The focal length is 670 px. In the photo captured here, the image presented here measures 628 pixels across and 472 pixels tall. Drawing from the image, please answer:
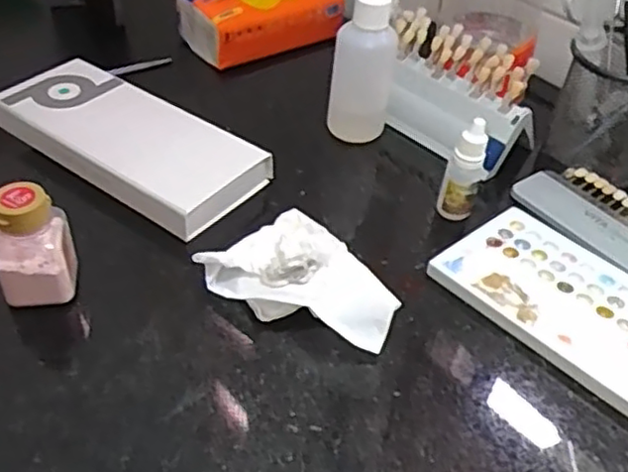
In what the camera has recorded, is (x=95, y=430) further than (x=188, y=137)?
No

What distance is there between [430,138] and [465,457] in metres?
0.303

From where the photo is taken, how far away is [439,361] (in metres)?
0.393

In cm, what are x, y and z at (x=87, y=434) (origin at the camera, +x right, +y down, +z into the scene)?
(-11.8, 10.4, 33.9)

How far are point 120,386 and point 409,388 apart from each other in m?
0.162

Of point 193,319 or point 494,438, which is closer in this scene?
point 494,438

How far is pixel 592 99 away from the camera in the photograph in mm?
554

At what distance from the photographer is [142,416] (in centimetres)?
35.1

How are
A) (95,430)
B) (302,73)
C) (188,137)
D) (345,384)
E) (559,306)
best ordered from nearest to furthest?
(95,430) < (345,384) < (559,306) < (188,137) < (302,73)

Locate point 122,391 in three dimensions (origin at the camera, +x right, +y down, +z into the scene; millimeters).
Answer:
(-106, 86, 362)

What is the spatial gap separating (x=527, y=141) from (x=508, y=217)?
0.101 m

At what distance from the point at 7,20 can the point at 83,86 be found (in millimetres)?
499

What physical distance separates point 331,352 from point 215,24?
0.499 meters

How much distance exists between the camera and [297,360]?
391mm

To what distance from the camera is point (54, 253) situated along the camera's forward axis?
38.7cm

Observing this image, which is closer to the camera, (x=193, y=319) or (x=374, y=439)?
(x=374, y=439)

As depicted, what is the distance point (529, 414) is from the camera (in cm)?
93.9

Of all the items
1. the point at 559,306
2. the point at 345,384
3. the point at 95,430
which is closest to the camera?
the point at 95,430

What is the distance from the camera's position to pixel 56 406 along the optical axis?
34.9 centimetres

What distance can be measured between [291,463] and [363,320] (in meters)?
0.088

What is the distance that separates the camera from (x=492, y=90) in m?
0.536

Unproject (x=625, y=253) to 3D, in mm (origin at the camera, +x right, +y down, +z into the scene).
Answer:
(214, 12, 474)

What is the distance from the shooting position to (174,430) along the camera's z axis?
1.145 feet
